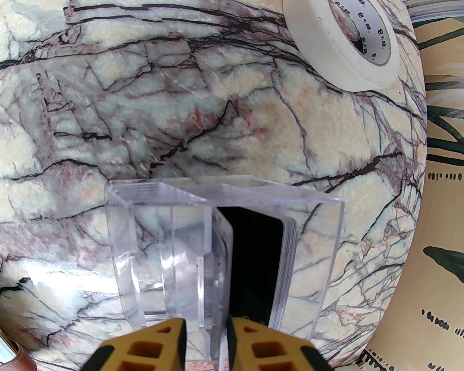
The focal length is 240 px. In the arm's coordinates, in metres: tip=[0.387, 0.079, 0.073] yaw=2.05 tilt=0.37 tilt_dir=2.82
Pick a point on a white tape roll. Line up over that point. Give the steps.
White tape roll: at (366, 63)
Where the gripper would land: (184, 240)
Offset right in the picture ≈ 0.130 m
Offset up in the picture ≈ 0.126 m
Picture right, in the arm's axes = (cos(yaw), sin(yaw)) = (cos(2.05), sin(2.05)) = (-0.461, 0.887)
Picture up, in the arm's axes = (-sin(yaw), cos(yaw)) = (-0.887, -0.461)
Move = offset right × picture right + offset up × picture up = 0.130 × (-0.461, 0.887) + 0.126 × (-0.887, -0.461) = (-0.172, 0.057) m
Target = tip + move = (0.387, 0.079) + (-0.172, 0.057) = (0.215, 0.136) m
Distance to move = √((-0.172)² + 0.057²) = 0.181 m
Lined up before the move (within 0.02 m)? 0.181 ≥ 0.02, so no
